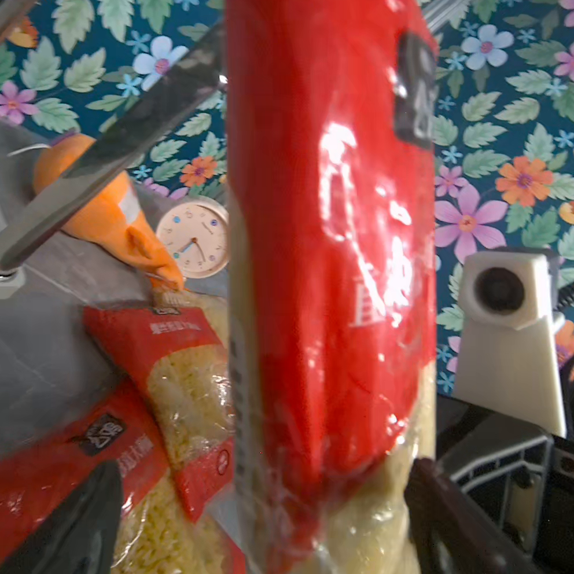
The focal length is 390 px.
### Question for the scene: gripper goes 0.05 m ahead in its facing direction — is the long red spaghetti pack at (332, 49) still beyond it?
No.

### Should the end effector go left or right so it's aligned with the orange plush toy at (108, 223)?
left

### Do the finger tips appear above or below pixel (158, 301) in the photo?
Below.

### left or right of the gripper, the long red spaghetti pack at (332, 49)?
right

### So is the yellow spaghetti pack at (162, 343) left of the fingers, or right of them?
left

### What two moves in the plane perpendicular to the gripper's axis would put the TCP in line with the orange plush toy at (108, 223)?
0.181 m to the left and 0.077 m down.

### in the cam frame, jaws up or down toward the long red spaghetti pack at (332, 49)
up

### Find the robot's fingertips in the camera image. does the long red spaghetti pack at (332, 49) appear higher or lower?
Higher.

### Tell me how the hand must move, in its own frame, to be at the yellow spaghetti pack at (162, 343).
0.108 m to the left, 0.167 m down and 0.266 m forward.

